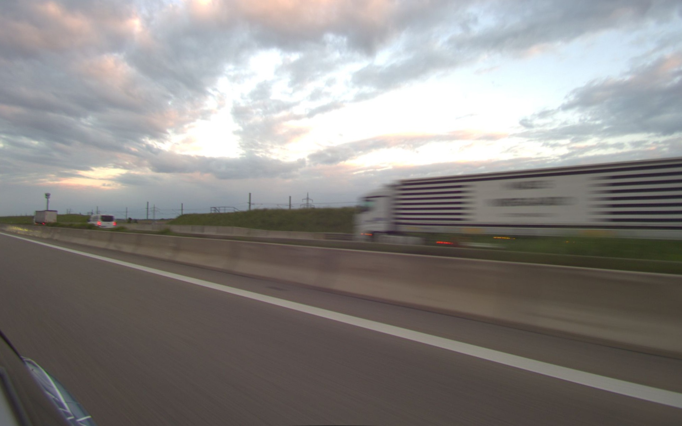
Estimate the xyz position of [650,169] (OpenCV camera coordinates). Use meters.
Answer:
(11.54, -1.50, 12.99)

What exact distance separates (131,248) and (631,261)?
1559cm

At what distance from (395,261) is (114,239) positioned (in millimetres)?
14889

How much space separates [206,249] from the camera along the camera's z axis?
34.2 feet

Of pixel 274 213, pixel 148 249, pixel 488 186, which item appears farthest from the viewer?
pixel 274 213

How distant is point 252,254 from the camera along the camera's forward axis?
8.90 meters

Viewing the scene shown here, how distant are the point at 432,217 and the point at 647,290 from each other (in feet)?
56.3

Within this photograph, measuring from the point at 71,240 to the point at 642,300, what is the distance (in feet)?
84.5

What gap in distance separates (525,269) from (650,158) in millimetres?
12529

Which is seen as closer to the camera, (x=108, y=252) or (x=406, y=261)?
(x=406, y=261)

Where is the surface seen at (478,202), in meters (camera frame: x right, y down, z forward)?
(6.88, -0.44, 17.01)

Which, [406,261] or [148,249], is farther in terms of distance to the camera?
[148,249]

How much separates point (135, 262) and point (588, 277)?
1246 cm

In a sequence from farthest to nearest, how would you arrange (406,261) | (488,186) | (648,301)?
(488,186)
(406,261)
(648,301)

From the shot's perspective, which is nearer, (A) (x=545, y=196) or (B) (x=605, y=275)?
(B) (x=605, y=275)

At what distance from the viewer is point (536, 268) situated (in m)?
4.64

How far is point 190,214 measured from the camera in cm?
6503

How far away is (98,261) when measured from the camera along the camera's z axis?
1231cm

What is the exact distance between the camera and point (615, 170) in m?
13.6

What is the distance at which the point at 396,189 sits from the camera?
20.4 metres

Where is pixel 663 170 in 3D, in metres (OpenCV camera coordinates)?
(11.81, -1.45, 12.76)

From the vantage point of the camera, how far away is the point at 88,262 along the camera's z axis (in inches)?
481

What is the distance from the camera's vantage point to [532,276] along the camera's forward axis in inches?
184
